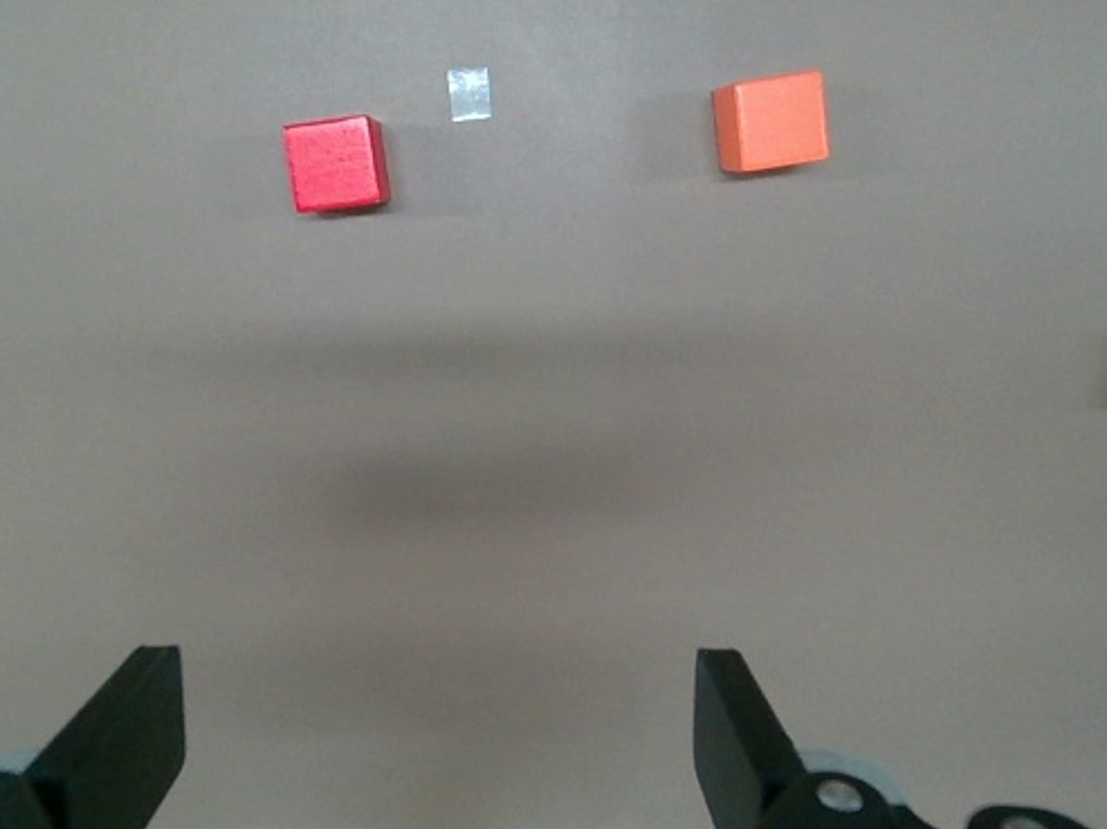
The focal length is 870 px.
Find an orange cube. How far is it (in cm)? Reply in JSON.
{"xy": [773, 122], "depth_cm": 48.3}
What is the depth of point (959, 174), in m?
0.537
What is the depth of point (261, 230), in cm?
54.0
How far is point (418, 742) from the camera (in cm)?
60.6
